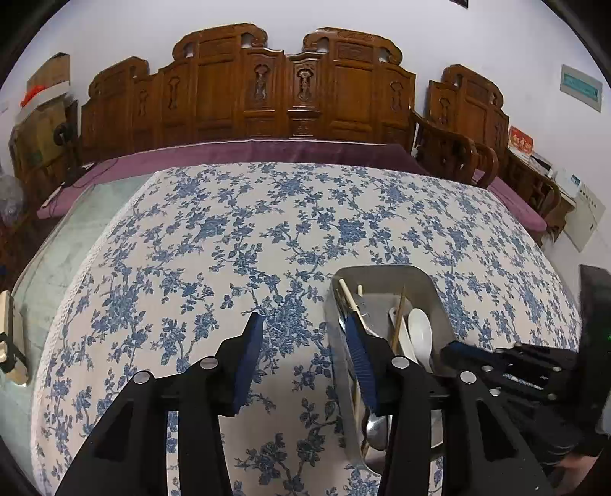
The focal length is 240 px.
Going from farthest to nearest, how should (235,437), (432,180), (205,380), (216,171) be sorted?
(432,180)
(216,171)
(235,437)
(205,380)

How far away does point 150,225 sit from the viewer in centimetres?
36.8

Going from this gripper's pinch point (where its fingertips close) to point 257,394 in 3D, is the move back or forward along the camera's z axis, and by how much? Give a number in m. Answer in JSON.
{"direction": "forward", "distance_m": 0.069}

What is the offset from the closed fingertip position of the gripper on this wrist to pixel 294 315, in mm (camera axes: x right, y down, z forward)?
(-12, 30, 137)

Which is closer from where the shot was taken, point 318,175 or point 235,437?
point 235,437

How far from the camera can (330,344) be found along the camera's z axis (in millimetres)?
244

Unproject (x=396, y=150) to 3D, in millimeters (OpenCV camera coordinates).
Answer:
(469, -559, 1043)

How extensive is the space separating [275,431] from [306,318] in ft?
0.434

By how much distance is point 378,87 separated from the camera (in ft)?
3.082

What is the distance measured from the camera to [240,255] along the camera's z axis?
330 millimetres

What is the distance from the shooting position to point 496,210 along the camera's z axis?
0.523 metres

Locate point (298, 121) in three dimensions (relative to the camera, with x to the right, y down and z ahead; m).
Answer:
(-0.032, -0.694, 1.034)

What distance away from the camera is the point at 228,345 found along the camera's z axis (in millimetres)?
86

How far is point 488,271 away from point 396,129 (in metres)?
1.029

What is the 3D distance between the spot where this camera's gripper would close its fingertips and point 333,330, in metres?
0.133

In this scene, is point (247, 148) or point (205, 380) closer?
point (205, 380)

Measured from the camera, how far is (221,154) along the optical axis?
2.897 feet

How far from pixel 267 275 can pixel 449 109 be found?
4.731 ft

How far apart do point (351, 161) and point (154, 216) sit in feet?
2.461

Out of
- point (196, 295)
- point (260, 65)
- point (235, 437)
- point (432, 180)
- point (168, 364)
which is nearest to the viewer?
point (235, 437)

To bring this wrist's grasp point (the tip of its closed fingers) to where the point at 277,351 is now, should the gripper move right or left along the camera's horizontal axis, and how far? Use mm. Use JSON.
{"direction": "left", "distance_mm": 29}

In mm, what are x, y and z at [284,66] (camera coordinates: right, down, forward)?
(-104, -967, 875)

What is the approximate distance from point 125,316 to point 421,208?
22.44 inches

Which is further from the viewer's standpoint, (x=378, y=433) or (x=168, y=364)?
(x=168, y=364)

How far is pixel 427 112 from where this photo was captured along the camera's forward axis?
1029 mm

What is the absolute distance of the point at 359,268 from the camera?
25.5 cm

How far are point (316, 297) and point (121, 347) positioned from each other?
0.260 m
